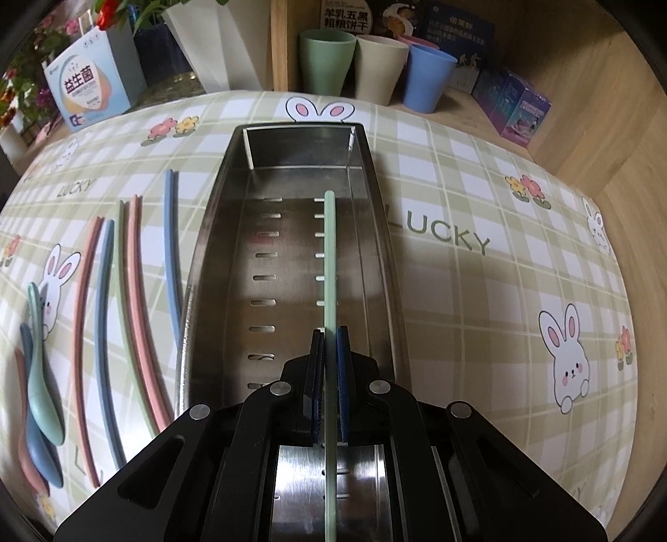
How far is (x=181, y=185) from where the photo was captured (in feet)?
0.605

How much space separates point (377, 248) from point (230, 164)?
10.6 centimetres

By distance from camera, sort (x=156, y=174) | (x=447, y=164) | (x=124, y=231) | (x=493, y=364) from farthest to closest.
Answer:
1. (x=447, y=164)
2. (x=156, y=174)
3. (x=124, y=231)
4. (x=493, y=364)

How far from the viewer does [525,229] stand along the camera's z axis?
0.195 metres

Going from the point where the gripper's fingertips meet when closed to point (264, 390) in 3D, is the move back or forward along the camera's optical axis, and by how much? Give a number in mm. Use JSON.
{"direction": "back", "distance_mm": 56}

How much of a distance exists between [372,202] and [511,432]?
173mm

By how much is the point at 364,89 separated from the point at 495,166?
20.3cm

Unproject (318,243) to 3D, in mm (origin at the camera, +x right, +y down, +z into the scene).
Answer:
(-7, -22, 166)

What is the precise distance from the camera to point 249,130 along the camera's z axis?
0.163m

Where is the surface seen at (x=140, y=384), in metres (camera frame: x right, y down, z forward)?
(-0.114, 0.065, 0.115)

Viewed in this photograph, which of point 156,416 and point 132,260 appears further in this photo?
point 132,260

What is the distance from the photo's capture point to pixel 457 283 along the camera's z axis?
0.160m

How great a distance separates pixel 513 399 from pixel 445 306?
0.085 meters

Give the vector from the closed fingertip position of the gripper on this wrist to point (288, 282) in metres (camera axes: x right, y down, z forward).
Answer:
(-0.025, -0.033, 0.023)

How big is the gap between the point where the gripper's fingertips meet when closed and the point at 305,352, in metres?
0.016

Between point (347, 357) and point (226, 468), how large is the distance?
0.059m

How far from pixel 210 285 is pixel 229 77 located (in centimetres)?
30.5

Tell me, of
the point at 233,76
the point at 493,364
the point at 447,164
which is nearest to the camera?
the point at 493,364

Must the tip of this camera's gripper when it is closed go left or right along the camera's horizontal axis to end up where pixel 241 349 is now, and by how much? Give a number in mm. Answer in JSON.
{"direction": "left", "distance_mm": 49}

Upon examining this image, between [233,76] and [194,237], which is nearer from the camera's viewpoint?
[194,237]

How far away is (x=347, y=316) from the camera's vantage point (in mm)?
145

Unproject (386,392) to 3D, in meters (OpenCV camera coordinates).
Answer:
(0.018, 0.036, 0.072)

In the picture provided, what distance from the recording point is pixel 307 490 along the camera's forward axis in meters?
0.099

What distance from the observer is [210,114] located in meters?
0.233

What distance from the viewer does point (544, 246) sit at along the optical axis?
0.621 feet

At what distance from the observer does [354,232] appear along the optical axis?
171 millimetres

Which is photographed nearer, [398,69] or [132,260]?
[132,260]
